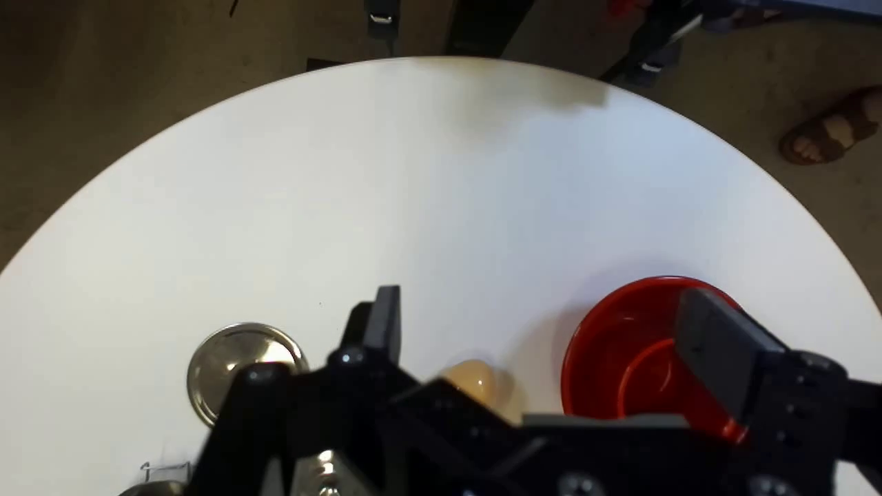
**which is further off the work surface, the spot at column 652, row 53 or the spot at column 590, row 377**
the spot at column 652, row 53

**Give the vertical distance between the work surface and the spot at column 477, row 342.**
0.0 centimetres

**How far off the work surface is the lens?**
41.8 centimetres

